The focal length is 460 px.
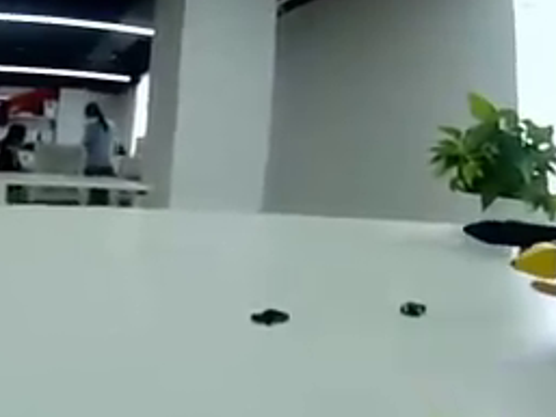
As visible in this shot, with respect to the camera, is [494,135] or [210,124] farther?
[210,124]

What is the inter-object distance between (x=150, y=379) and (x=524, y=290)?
58.6cm

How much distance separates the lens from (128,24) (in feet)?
15.53

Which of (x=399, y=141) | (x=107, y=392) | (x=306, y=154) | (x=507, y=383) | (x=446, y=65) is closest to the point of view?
(x=107, y=392)

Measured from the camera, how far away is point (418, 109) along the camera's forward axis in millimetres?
3029

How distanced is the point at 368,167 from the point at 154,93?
5.731 feet

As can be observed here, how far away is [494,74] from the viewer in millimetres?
2490

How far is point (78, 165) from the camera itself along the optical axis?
3862 mm

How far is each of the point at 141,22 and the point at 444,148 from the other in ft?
14.68

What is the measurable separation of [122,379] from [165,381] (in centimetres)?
2.6

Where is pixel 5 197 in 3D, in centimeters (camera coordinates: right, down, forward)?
(-153.5, -7.4, 227.3)

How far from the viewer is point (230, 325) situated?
36.8 centimetres

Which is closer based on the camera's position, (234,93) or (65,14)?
(234,93)

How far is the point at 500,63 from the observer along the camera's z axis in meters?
2.45

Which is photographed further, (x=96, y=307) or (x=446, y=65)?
(x=446, y=65)

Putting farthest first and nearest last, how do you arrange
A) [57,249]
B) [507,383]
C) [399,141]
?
[399,141] → [57,249] → [507,383]

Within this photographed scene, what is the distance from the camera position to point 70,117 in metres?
5.13

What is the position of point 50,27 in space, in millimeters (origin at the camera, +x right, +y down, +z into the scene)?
(-2595, -2230, 4673)

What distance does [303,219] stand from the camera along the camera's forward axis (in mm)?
1302

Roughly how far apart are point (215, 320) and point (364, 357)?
0.13 m

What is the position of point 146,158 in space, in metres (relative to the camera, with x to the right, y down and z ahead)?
(-1.033, -0.399, 3.501)

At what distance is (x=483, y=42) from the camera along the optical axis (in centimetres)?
253.4

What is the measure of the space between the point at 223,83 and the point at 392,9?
4.650ft
